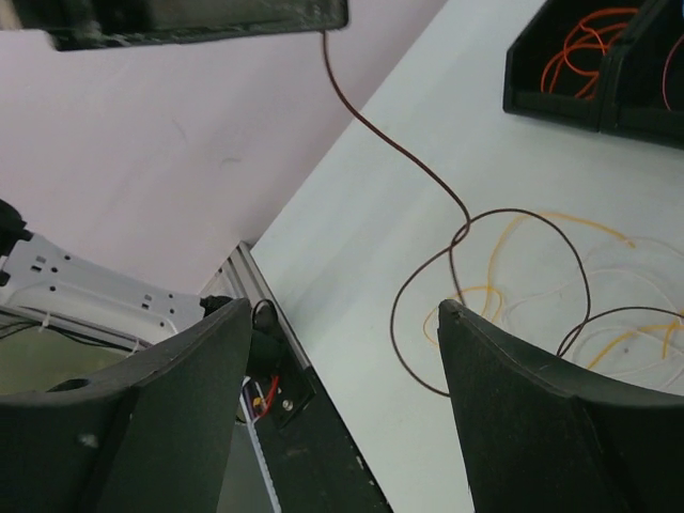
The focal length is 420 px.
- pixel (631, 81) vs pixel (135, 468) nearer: pixel (135, 468)
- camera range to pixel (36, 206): 64.3 centimetres
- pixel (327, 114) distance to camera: 77.8 centimetres
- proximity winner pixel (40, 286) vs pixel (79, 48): pixel (79, 48)
